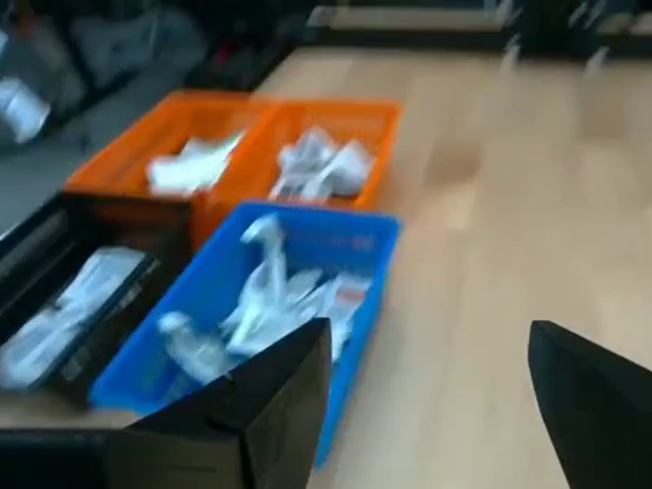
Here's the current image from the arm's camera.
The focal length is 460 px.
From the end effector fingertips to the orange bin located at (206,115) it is 40.8 cm.
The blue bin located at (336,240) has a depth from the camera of 30.5 cm.
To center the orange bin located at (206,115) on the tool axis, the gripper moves 18.6 cm to the left and 3.7 cm up.
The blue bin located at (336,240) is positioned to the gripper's left.
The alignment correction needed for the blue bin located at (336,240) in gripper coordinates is 4.6 cm to the left and 3.6 cm down.
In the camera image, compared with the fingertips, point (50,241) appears higher.
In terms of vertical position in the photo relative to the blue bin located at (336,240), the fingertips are further down.
